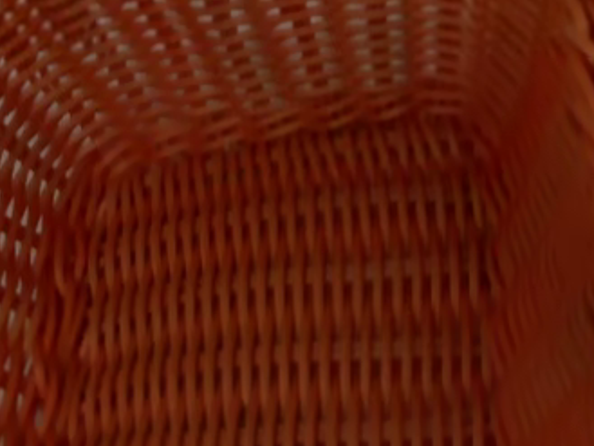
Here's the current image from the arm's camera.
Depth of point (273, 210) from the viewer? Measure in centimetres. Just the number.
34.5
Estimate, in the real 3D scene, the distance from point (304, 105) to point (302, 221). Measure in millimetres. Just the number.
37
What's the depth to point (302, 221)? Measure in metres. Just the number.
0.343
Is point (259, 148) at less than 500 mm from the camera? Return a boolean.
True
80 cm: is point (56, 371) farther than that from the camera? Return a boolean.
False
